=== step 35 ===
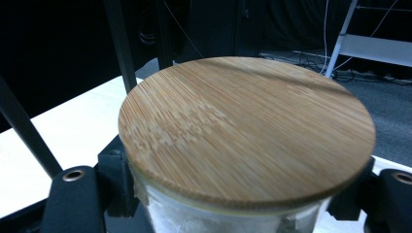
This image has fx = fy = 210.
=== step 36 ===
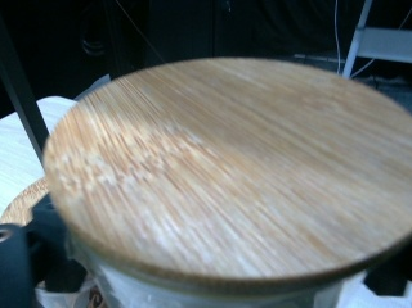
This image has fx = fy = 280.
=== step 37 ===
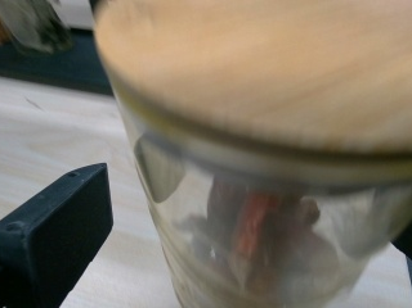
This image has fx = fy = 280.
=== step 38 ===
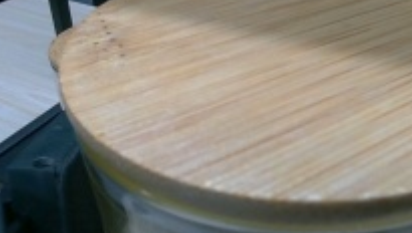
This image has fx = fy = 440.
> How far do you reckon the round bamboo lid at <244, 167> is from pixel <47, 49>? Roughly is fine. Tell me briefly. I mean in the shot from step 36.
About 1428 mm, straight-line.
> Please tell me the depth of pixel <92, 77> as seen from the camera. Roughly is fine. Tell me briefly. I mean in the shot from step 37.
Roughly 299 mm.
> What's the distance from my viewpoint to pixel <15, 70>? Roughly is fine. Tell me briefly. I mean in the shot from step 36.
The camera is 149 mm from pixel <15, 70>.
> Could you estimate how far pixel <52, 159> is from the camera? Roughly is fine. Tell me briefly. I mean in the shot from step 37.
Roughly 240 mm from the viewpoint.
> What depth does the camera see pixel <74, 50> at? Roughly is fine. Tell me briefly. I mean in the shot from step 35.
Pixel <74, 50> sits about 1080 mm away.
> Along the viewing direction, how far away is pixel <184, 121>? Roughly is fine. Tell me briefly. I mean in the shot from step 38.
Somewhere near 57 mm.
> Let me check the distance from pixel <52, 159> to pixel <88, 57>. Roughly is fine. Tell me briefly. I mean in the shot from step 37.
151 mm
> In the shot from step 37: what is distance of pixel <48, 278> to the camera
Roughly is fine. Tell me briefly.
62 mm.
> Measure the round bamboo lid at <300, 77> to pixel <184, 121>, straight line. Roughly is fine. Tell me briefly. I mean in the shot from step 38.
My estimate is 19 mm.
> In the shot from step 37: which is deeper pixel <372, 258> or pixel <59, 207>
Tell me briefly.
Farther: pixel <372, 258>
